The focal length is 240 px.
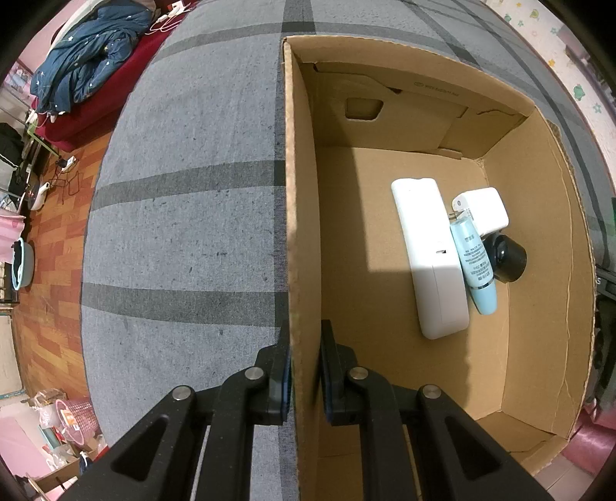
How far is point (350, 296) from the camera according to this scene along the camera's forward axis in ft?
0.587

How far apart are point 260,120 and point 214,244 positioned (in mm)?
133

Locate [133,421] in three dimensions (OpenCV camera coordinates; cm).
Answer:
(-18.4, 16.7, 16.3)

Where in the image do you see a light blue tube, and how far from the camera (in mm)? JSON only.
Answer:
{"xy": [475, 262], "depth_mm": 154}

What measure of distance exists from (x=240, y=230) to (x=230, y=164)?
6.6 cm

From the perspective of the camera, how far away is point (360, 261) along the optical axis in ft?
0.600

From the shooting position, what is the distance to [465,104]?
4.89 inches

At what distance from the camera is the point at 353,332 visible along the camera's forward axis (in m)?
0.175

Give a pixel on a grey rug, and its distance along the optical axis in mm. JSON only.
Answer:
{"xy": [184, 215], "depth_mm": 190}

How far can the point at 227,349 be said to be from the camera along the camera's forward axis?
0.175m

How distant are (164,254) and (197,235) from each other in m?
0.037

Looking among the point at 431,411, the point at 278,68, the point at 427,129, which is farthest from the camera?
the point at 278,68

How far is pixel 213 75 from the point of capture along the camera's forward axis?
21.5cm

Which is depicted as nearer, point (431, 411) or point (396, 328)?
point (431, 411)

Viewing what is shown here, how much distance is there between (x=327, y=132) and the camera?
18.0 cm

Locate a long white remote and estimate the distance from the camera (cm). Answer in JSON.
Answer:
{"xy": [427, 258], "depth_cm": 16.5}

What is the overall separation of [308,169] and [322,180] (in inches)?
3.69

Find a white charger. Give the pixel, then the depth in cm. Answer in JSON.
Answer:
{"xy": [482, 208], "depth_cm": 16.5}

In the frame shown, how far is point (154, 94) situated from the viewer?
8.48 inches

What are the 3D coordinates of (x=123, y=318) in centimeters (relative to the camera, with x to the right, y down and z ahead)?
(-17.8, 5.1, 18.0)

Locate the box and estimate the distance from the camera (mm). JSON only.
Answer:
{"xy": [298, 231], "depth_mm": 77}

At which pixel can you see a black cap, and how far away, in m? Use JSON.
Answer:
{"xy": [506, 258], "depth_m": 0.152}

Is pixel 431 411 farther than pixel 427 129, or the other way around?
pixel 427 129
